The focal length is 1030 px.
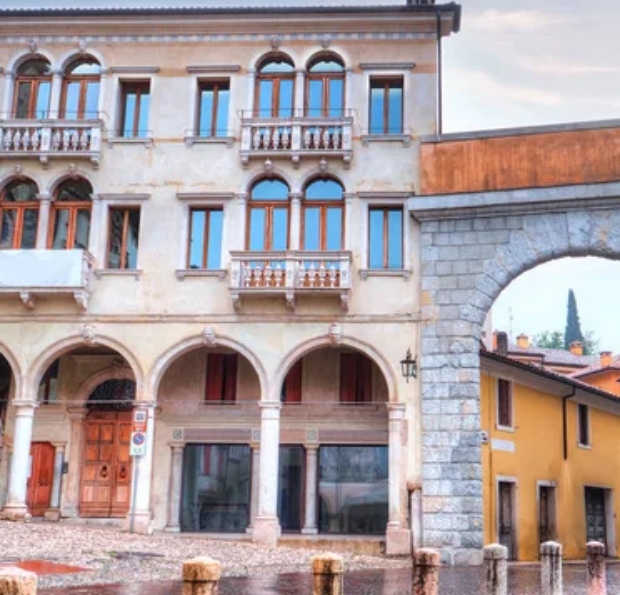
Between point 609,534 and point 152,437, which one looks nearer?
point 152,437

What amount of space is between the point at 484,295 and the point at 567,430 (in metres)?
10.8

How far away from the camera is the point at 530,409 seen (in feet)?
104

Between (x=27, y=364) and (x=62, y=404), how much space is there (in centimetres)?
258

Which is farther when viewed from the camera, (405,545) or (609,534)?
(609,534)

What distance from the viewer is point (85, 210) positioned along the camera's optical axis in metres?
27.5

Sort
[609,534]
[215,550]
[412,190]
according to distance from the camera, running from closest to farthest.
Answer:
[215,550] < [412,190] < [609,534]

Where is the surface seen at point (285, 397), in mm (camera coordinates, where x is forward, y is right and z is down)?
(28043, -645, 2689)

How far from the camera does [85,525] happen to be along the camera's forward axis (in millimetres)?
27184

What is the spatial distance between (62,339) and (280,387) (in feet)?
18.7

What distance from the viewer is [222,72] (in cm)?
2752

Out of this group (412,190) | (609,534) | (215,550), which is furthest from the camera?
(609,534)

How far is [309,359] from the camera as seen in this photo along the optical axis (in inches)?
1099

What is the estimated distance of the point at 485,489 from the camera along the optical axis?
93.5ft

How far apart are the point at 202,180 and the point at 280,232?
2480 mm

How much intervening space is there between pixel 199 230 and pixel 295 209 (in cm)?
266

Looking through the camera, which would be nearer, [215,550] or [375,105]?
[215,550]

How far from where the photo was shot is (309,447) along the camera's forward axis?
2760cm

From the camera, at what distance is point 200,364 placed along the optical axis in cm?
2811

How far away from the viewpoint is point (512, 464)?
98.9 ft

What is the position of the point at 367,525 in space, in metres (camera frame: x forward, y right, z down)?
(27.05, 1.50, 5.91)

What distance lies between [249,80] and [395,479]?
11.1m

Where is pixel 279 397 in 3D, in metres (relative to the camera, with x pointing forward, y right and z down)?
(25.99, -0.76, 2.49)
